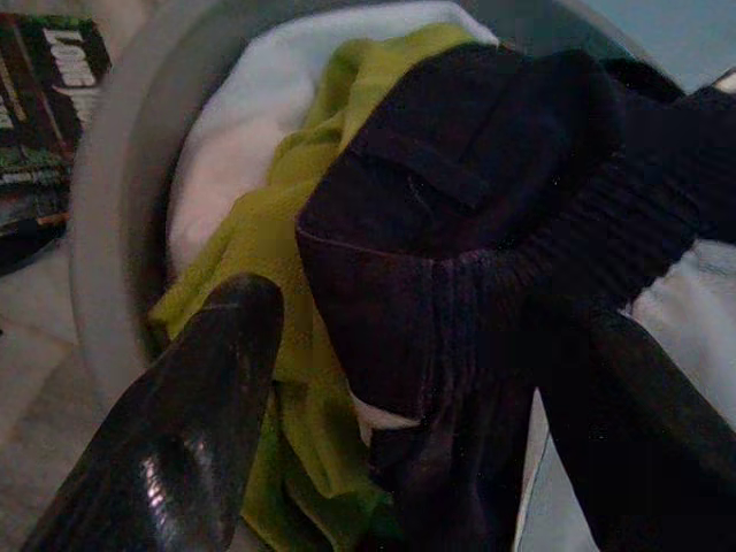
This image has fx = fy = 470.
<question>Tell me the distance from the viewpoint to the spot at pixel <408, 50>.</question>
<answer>It's 19.0 cm away.</answer>
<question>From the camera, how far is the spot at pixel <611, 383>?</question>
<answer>I'd estimate 6.9 cm.</answer>
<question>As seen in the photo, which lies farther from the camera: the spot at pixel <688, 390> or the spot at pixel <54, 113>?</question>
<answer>I think the spot at pixel <54, 113>.</answer>
